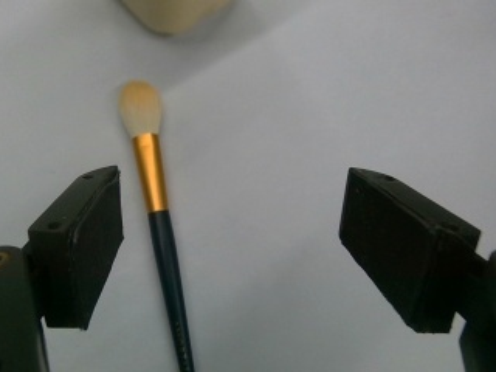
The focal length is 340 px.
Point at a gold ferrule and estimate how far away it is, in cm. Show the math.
Position in the image: (146, 143)
Endpoints: (144, 134), (157, 212)
Size in pixels = √((157 - 144)² + (212 - 134)²) = 79 px
Actual size ≈ 4.8 cm
Distance = focal length · actual size / size in pixels = 340 · 4.8 / 79 = 20.7 cm
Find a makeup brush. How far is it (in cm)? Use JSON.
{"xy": [140, 104], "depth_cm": 20.3}
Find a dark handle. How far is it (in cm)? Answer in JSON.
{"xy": [158, 217], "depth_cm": 19.3}
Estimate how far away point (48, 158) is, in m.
0.202
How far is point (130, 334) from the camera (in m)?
0.188
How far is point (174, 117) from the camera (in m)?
0.217
